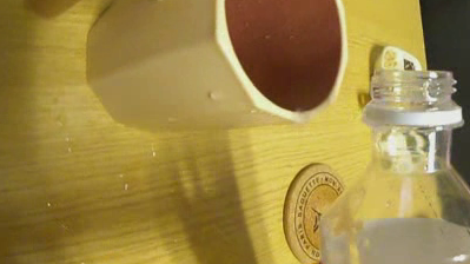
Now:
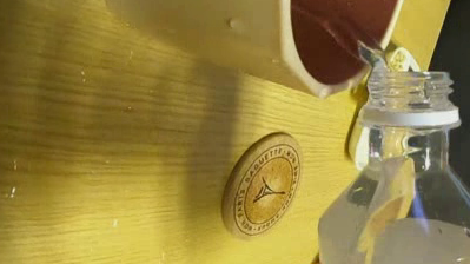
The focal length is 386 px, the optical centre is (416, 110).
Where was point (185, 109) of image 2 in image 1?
[220, 175]
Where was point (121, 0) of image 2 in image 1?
[122, 109]
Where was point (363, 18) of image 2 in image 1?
[319, 43]
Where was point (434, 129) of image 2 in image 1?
moved
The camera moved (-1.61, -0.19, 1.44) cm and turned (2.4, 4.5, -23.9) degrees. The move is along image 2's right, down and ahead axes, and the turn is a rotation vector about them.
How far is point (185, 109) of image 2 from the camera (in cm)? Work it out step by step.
Same point in image 1: (220, 175)
Lens distortion: too large to triangulate
Estimated depth ≈ 16.4 cm
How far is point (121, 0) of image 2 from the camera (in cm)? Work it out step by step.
Same point in image 1: (122, 109)
Lens distortion: too large to triangulate
Estimated depth ≈ 9.4 cm
